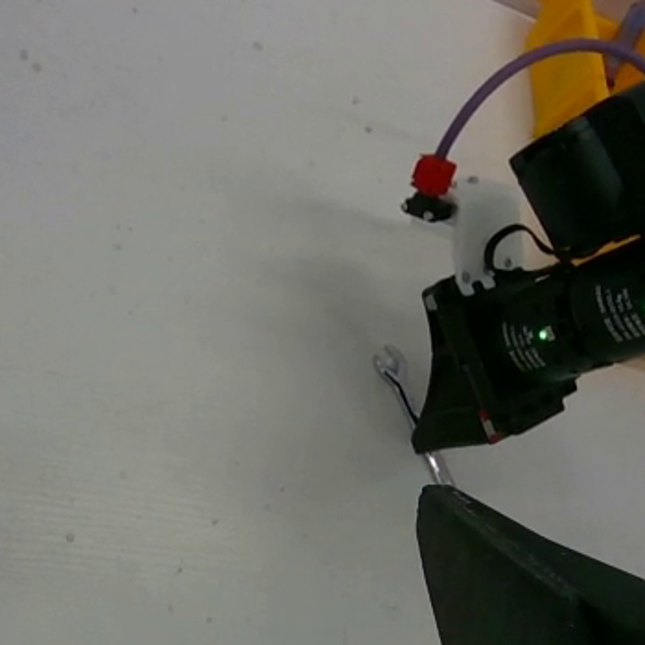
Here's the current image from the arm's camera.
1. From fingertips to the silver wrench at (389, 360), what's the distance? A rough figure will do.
Roughly 0.38 m.
